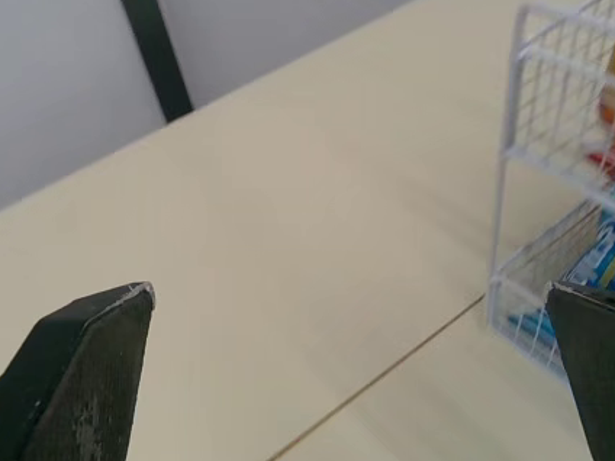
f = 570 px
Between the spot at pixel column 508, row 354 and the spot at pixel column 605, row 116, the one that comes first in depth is the spot at pixel column 605, row 116.
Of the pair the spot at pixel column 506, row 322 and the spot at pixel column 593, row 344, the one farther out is the spot at pixel column 506, row 322.
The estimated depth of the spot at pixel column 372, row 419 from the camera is 355 millimetres.
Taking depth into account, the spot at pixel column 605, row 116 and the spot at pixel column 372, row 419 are 219 millimetres apart.
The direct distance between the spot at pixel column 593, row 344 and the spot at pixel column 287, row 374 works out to 317 millimetres.
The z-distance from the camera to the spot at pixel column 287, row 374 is 388 millimetres.
